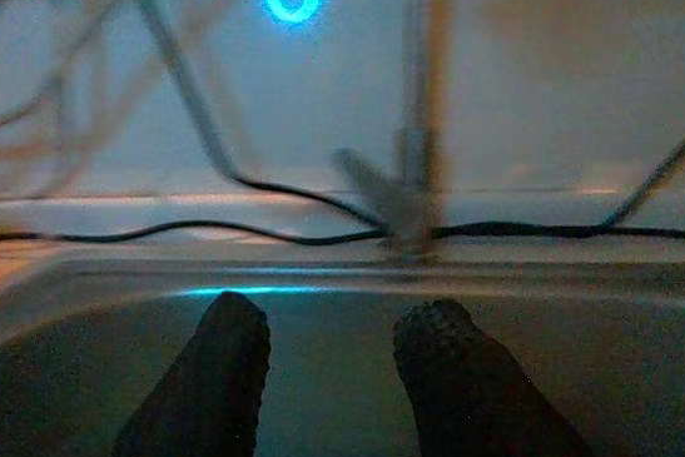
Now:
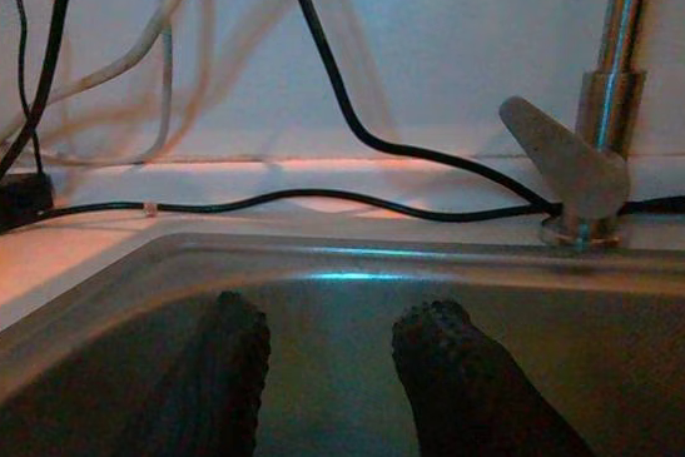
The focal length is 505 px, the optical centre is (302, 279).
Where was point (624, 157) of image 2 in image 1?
[430, 193]
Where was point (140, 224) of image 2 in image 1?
[43, 252]
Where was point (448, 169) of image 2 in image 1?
[306, 203]
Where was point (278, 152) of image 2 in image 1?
[166, 188]
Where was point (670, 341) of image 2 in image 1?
hidden
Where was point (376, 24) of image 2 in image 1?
[241, 85]
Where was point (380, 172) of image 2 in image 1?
[253, 205]
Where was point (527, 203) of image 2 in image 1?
[369, 229]
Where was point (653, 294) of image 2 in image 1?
[447, 296]
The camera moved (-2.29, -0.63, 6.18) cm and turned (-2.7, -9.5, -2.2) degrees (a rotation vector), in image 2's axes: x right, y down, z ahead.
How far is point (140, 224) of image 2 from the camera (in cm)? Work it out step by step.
In image 1: (43, 252)
Lens distortion: small
With the camera's turn undone = (43, 252) rotated by (2.7, 9.5, 2.2) degrees = (142, 223)
Parallax in x = 142 - 140 = 2 px, too small to triangulate
Depth ~ 37.0 cm
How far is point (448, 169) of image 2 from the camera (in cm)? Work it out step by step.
In image 1: (306, 203)
Lens distortion: small
With the camera's turn undone = (306, 203) rotated by (2.7, 9.5, 2.2) degrees = (394, 179)
Parallax in x = 394 - 448 = -54 px
Pixels from centre = 394 - 302 = 92 px
Depth = (focal length * move right - pixels from centre * move ahead) / parallax = (505 * (-2.29) - 92 * 6.18) / (-54) = (-1156.45 - 568.56) / (-54) = -1725.01 / (-54) = 31.9 cm
